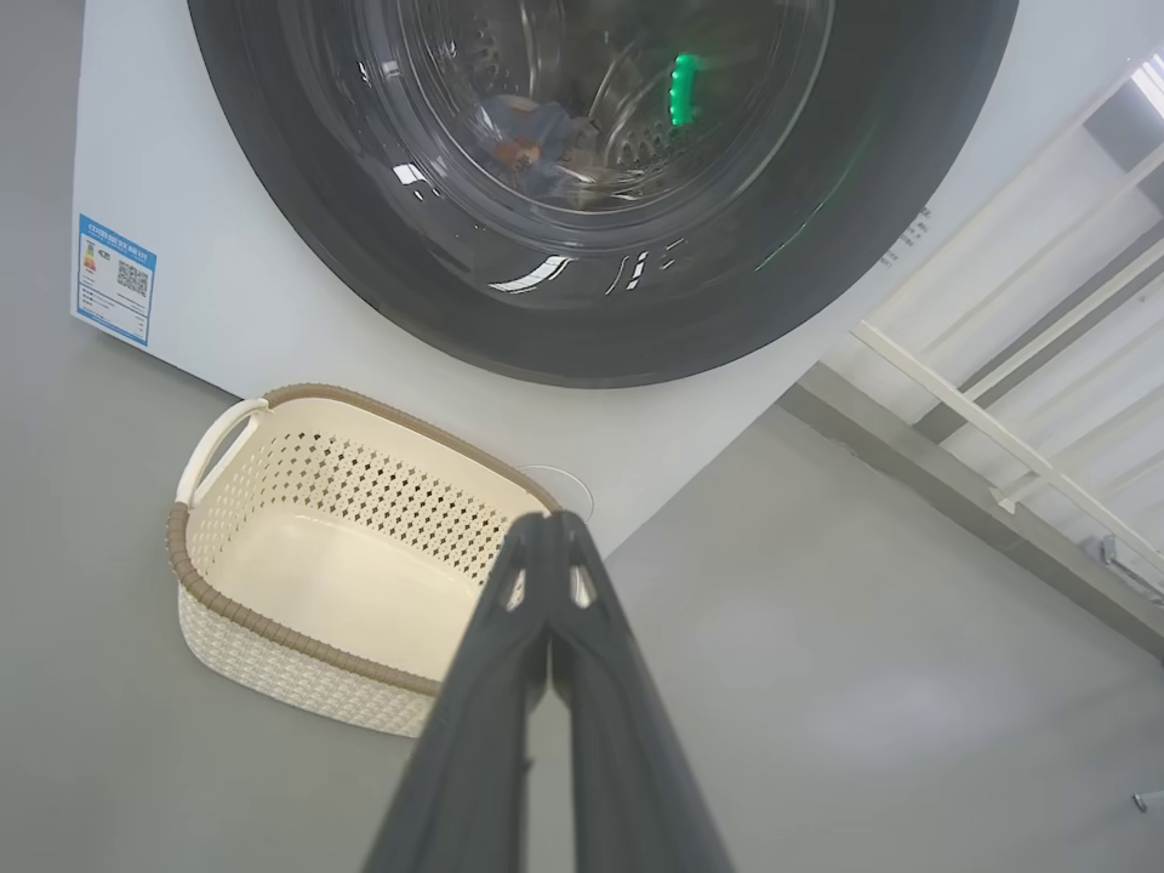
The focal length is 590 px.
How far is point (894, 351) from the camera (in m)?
1.387
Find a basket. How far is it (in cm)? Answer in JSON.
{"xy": [336, 531], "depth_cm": 55.3}
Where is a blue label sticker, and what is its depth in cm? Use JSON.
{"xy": [114, 289], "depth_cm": 50.5}
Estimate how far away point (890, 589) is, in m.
1.078
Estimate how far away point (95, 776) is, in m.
0.352
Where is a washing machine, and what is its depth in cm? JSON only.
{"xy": [541, 216], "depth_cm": 44.5}
